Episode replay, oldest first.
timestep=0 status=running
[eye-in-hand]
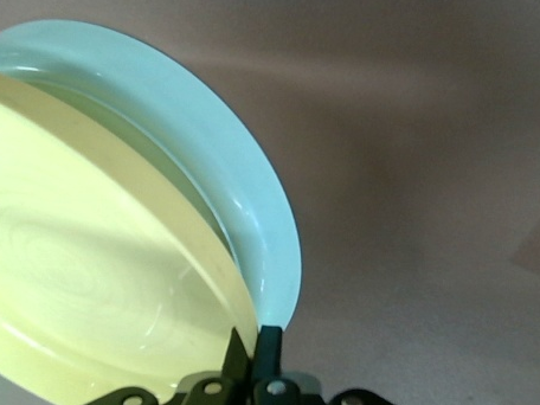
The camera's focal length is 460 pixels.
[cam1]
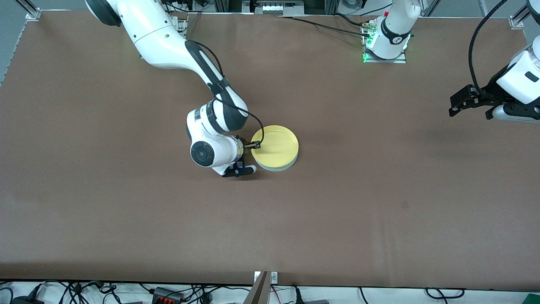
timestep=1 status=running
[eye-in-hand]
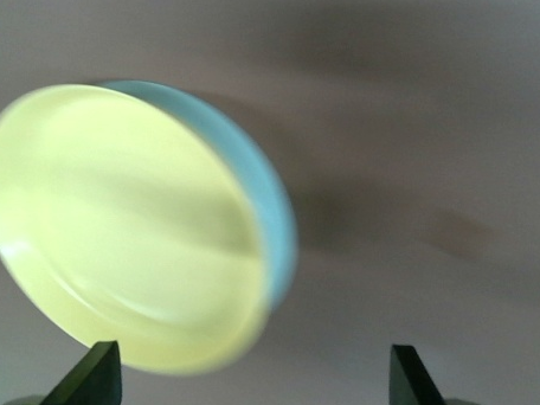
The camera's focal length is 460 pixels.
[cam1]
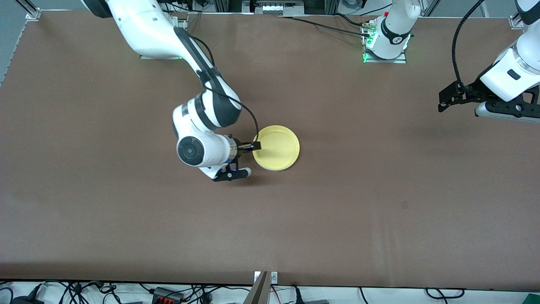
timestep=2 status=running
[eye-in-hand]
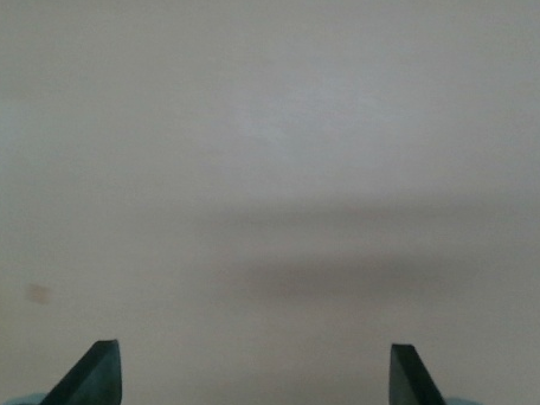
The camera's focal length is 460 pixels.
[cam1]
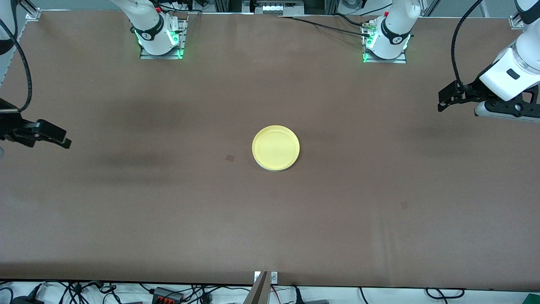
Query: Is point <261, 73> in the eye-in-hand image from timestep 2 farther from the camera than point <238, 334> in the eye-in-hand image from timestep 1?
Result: Yes.
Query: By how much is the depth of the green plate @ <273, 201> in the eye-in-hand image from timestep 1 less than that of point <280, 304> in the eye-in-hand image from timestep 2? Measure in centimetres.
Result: 33.7
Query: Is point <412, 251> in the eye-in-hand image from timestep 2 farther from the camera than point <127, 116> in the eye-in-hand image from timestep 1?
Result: Yes.
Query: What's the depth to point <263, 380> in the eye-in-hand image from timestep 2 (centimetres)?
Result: 60.1
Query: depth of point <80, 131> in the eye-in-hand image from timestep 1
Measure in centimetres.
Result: 27.7
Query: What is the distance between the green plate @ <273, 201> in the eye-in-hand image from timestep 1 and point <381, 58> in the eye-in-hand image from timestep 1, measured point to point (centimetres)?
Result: 9.3
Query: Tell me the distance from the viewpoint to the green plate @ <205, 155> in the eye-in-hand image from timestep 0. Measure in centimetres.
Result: 14.9
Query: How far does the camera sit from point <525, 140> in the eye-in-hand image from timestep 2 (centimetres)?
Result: 53.6
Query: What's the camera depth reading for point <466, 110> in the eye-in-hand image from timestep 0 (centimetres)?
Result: 13.0
